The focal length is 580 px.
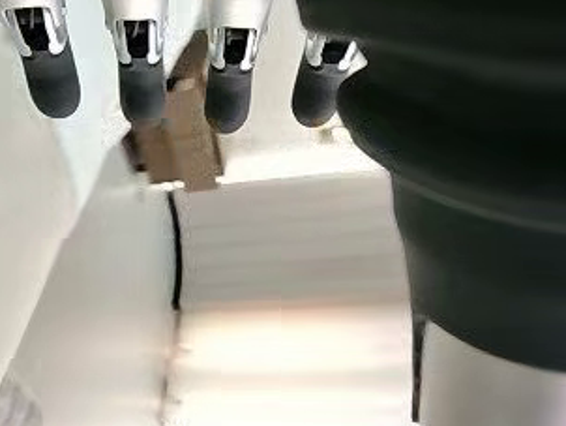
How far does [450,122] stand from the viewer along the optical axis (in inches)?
2.71

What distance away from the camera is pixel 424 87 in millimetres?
70

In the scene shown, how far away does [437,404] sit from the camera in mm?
94

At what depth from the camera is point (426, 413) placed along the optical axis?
0.10 m

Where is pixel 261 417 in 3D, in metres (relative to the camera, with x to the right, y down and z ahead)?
(-0.079, 0.725, 2.075)

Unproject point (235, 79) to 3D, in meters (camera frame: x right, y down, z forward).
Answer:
(-0.015, -0.041, 0.182)

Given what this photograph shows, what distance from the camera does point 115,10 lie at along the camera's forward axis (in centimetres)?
15.3

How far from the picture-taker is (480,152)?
6.7cm

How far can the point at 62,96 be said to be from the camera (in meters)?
0.16

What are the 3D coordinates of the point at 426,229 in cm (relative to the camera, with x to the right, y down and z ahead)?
(1.7, 0.2, 7.9)

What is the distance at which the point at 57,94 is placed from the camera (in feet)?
0.52

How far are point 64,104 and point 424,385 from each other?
0.402 feet

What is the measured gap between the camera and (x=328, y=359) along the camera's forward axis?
2174mm
